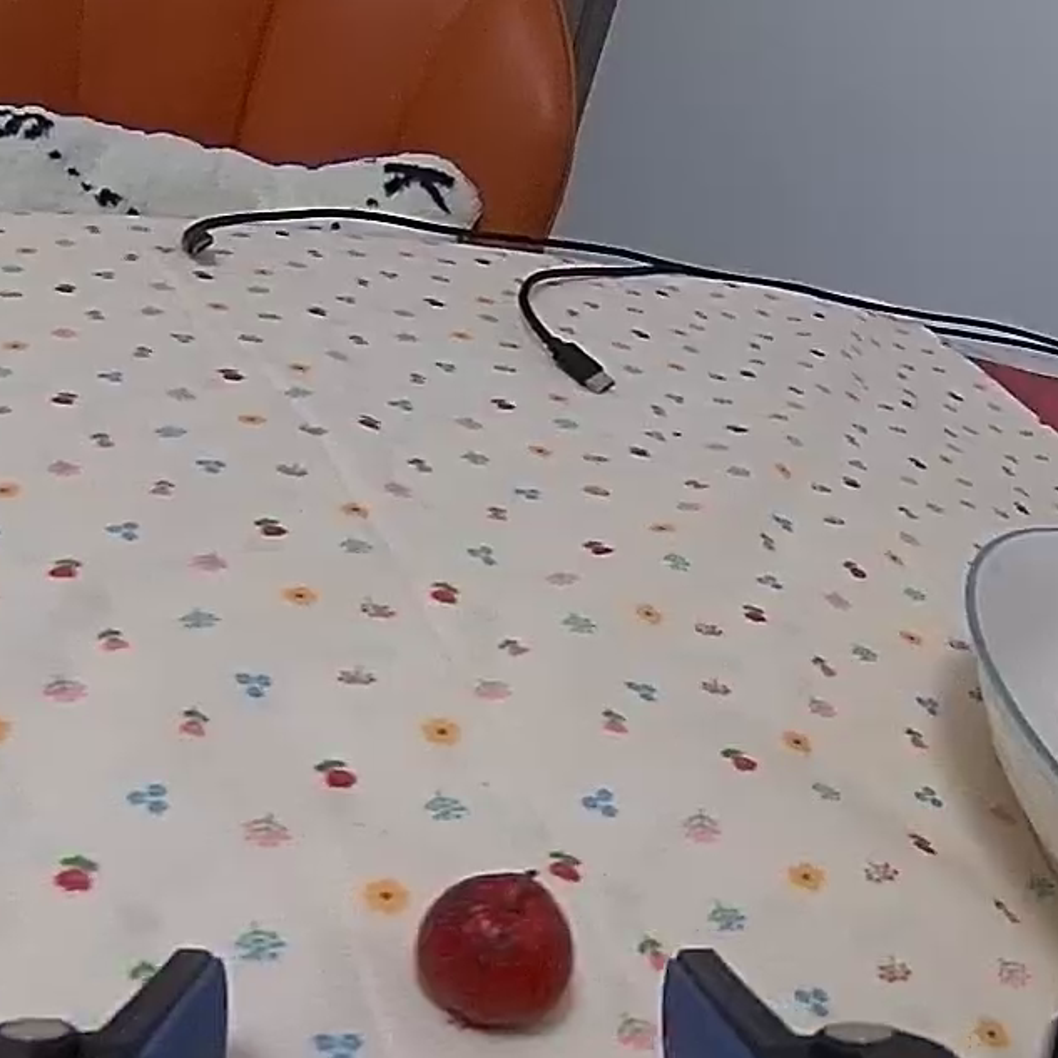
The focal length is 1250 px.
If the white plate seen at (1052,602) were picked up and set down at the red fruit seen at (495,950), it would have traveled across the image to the left.
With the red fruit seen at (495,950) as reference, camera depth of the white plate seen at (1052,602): farther.
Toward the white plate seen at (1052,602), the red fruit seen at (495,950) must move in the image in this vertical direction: up.
